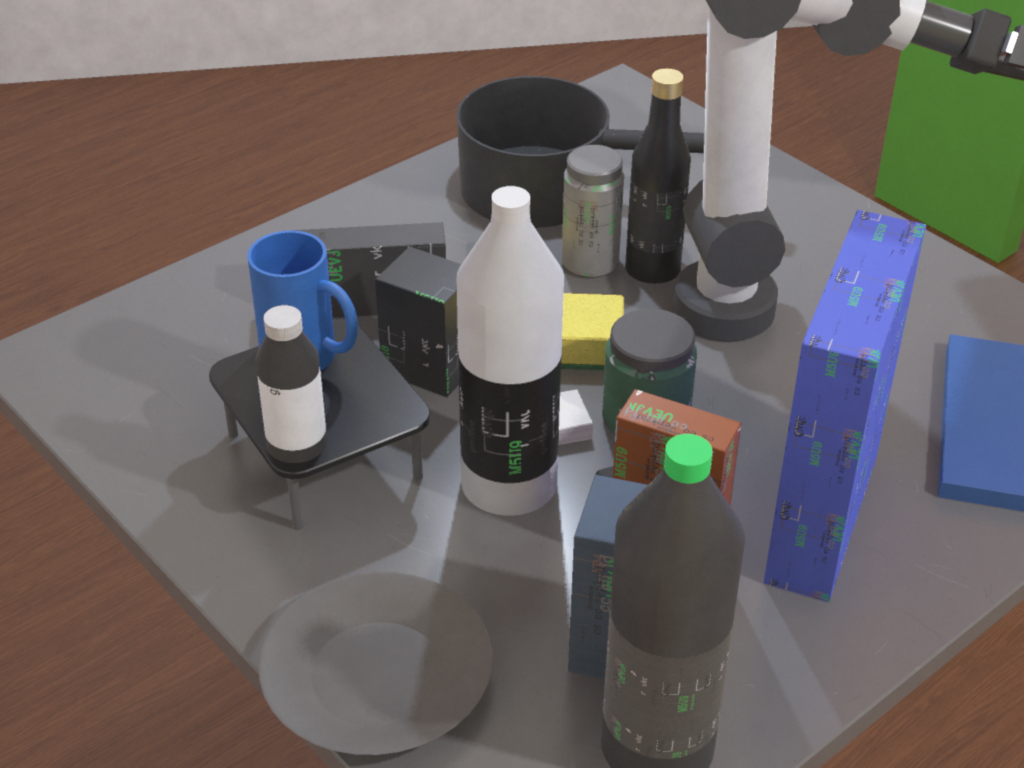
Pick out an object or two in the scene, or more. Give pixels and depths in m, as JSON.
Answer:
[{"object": "bottle", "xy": [659, 187], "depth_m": 1.592}]

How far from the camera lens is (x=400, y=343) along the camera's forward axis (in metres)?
1.518

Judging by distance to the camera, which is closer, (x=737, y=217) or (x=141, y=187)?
(x=737, y=217)

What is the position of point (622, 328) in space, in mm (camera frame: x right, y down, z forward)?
(101, -51, 1445)

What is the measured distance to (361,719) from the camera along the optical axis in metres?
1.234

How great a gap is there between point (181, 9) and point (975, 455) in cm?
256.0

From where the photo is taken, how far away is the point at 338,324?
1.489m

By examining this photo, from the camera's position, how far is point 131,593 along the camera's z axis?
2421 millimetres

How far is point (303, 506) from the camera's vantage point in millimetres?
1417

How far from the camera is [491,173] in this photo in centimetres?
171.5

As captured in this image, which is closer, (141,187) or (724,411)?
(724,411)

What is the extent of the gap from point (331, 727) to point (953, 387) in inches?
27.07

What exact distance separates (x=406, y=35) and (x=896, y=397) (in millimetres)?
2364

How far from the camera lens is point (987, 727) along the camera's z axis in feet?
7.343

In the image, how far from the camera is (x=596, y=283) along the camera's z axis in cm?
167.1

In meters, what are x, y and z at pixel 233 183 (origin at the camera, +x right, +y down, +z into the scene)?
(-0.579, -0.417, 3.281)

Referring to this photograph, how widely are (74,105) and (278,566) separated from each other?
2416mm
